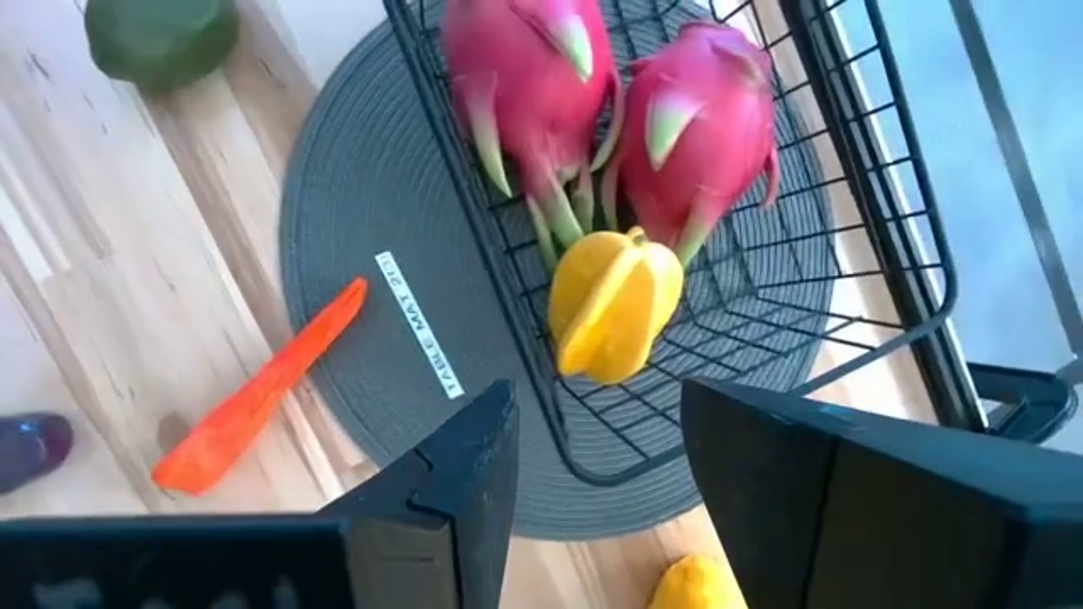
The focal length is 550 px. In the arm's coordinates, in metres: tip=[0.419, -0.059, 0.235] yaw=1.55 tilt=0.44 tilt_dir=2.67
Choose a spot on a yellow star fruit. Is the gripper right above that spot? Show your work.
Yellow star fruit: pixel (613, 305)
Spot straight below the gripper: (492, 345)
Offset right in the image ≈ 0.057 m
Offset up in the image ≈ 0.023 m
Image right, in the arm's axes = (cos(yaw), sin(yaw)) = (cos(1.55), sin(1.55)) = (0.021, 1.000)
Image up, in the arm's axes = (-sin(yaw), cos(yaw)) = (-1.000, 0.021)
Move = offset right × image right + offset up × image up = 0.057 × (0.021, 1.000) + 0.023 × (-1.000, 0.021) = (-0.022, 0.057) m
Goal = tip + move = (0.419, -0.059) + (-0.022, 0.057) = (0.397, -0.002) m
Length of the move = √((-0.022)² + 0.057²) = 0.061 m
Lined up (within 0.02 m)? 0.061 ≥ 0.02, so no
